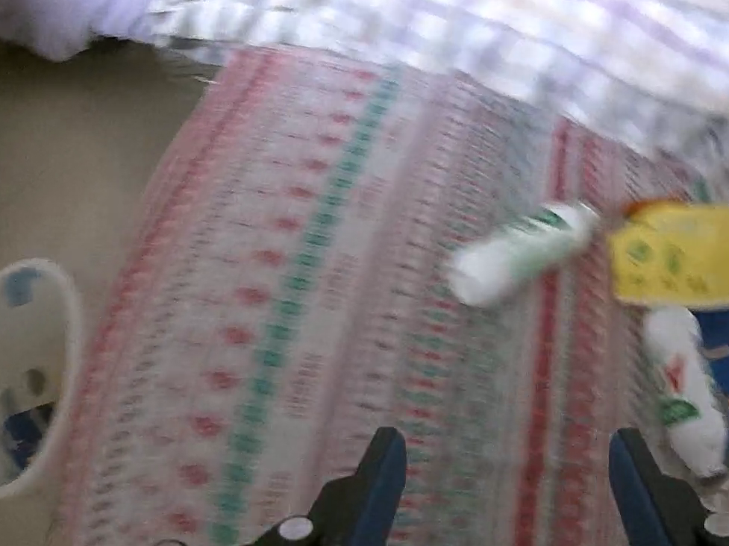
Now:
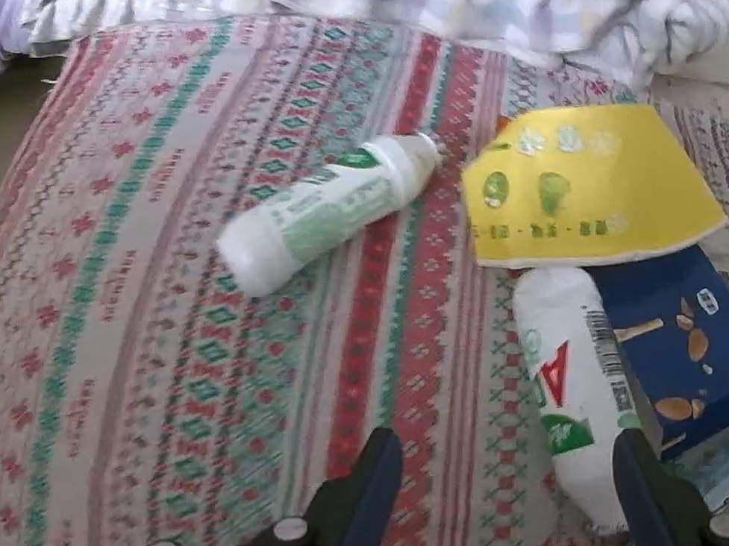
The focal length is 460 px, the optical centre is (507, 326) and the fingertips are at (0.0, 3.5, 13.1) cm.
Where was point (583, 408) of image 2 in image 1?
[693, 396]
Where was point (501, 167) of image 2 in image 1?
[641, 237]
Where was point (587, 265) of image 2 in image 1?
[692, 308]
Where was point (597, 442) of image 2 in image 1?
[702, 417]
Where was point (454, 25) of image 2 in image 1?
[592, 118]
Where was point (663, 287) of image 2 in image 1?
out of view
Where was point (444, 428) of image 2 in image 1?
[601, 407]
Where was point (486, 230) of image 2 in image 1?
[630, 279]
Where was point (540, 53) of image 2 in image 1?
[648, 148]
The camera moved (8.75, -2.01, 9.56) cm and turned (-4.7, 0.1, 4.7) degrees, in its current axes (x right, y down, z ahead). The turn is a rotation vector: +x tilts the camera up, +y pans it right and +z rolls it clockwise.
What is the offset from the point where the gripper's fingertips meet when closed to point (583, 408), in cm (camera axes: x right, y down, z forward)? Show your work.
Same point in image 1: (693, 396)
Lens distortion: too large to triangulate
Depth by eye ≈ 17.5 cm
Right of the camera = (x - centre x) * depth / focal length = (583 - 507) * 17.5 / 460 = 2.9 cm
Down from the camera = (y - centre y) * depth / focal length = (408 - 326) * 17.5 / 460 = 3.1 cm
From the fingertips = (right, down, depth) - fingertips = (2.9, 3.1, 17.5) - (0.0, 3.5, 13.1) = (2.9, -0.4, 4.4) cm
Would the fingertips close on that exact spot? no
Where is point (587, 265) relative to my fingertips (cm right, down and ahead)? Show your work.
Same point in image 1: (692, 308)
Lens distortion: too large to triangulate
Depth by eye ≈ 19.7 cm
Right of the camera = (x - centre x) * depth / focal length = (587 - 507) * 19.7 / 460 = 3.4 cm
Down from the camera = (y - centre y) * depth / focal length = (265 - 326) * 19.7 / 460 = -2.6 cm
From the fingertips = (right, down, depth) - fingertips = (3.4, -2.6, 19.7) - (0.0, 3.5, 13.1) = (3.4, -6.1, 6.6) cm
Would the fingertips close on that exact spot? no
